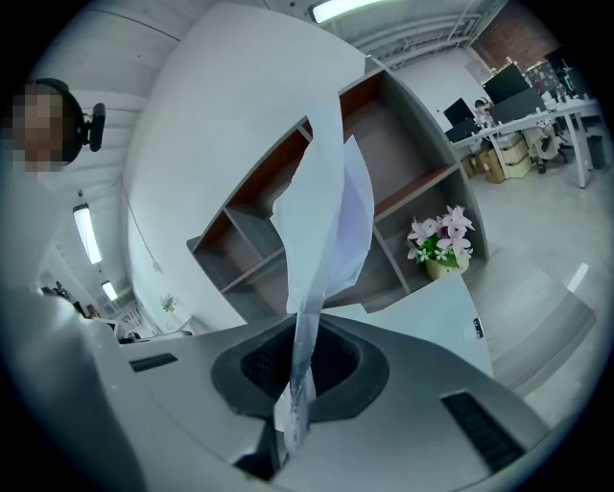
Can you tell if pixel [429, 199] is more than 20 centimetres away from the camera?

Yes

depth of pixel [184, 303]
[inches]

Approx. 40.3 inches

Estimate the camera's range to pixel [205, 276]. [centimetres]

Approx. 75.7 centimetres

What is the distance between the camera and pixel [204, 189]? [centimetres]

Approx. 55.6 centimetres

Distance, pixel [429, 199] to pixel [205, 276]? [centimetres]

Approx. 110.3 centimetres

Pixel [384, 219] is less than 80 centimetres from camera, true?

Yes

